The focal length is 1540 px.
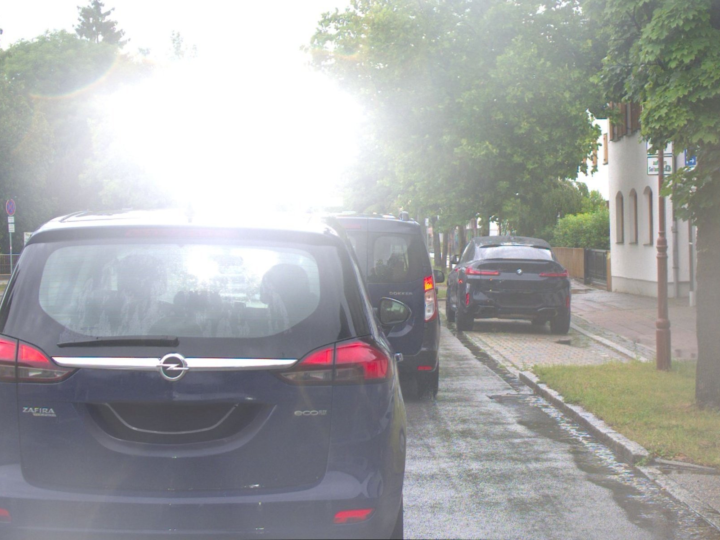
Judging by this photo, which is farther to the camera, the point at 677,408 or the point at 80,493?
the point at 677,408

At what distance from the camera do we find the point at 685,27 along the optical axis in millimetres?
11153

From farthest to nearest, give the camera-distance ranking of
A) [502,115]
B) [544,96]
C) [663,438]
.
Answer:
1. [502,115]
2. [544,96]
3. [663,438]

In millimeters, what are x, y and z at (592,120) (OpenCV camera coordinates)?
(5547, -3533, 36724)

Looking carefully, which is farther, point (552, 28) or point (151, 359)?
point (552, 28)

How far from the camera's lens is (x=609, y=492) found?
9505 millimetres

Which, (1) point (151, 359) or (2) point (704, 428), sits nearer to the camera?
(1) point (151, 359)

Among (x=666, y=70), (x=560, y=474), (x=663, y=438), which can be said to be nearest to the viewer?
(x=560, y=474)

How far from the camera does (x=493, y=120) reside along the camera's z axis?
37.7 m

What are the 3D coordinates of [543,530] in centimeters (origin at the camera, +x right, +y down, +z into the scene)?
(98, 138, 819)

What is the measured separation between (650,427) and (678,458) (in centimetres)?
137

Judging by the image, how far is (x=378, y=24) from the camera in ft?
136

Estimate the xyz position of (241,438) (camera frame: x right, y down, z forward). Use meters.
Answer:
(-0.44, 0.62, 5.72)

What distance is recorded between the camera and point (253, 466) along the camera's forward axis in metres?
5.71

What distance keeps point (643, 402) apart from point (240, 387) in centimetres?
816

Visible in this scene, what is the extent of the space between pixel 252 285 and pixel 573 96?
3179cm

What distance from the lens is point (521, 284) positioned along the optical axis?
83.3 feet

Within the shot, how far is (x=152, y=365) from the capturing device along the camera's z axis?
578 centimetres

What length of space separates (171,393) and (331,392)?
0.60 meters

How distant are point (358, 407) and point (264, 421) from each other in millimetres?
356

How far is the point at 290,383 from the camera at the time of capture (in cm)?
577

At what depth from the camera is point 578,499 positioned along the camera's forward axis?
9237mm

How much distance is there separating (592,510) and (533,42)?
93.2 ft
